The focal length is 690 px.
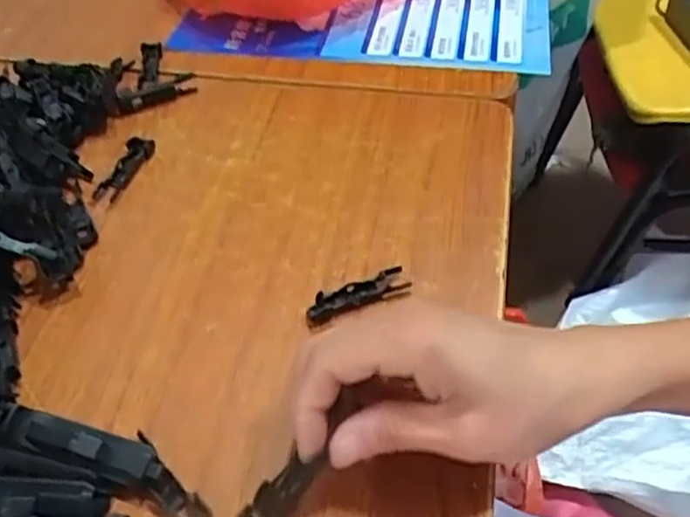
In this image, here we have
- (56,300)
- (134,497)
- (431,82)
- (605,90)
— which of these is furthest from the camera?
(605,90)

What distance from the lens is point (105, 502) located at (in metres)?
0.281

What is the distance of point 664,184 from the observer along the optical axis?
807 mm

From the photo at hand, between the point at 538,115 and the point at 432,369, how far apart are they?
2.755 feet

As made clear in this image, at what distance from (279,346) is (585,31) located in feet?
2.581

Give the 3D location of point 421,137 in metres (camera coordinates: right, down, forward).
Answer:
(0.048, -0.076, 0.437)

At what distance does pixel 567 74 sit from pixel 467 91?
2.005ft

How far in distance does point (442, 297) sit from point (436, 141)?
11.9 centimetres

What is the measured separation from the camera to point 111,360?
0.337 metres

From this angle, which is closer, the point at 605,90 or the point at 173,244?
the point at 173,244

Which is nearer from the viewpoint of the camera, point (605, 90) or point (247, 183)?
point (247, 183)

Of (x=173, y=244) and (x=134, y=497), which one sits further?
(x=173, y=244)

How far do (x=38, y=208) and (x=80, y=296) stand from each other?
58mm

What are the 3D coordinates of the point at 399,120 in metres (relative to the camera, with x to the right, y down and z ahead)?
(0.035, -0.089, 0.449)

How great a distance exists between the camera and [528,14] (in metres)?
0.536

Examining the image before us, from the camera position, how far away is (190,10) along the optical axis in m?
0.567

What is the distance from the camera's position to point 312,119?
18.18 inches

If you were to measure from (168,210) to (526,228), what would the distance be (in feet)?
2.652

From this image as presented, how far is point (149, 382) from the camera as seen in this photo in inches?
12.94

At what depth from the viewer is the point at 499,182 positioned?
0.415m

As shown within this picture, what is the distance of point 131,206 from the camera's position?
41.2 centimetres

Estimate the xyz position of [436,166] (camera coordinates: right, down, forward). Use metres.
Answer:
(0.056, -0.056, 0.420)

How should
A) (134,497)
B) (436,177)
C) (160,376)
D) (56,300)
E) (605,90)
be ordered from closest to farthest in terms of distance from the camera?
1. (134,497)
2. (160,376)
3. (56,300)
4. (436,177)
5. (605,90)
